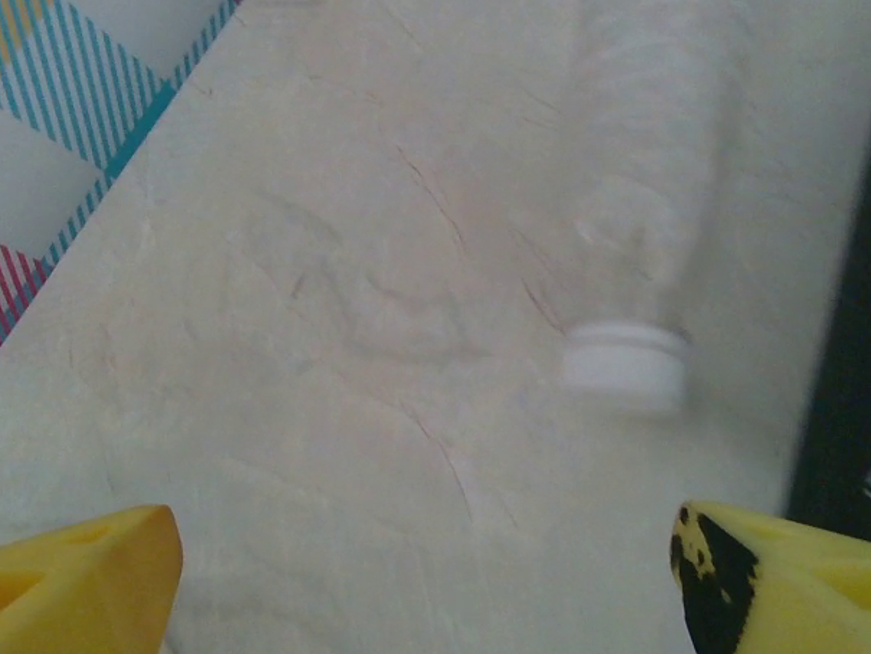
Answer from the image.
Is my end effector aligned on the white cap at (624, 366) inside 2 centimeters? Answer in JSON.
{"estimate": false}
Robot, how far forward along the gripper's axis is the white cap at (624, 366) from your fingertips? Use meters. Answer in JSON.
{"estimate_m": 0.055}
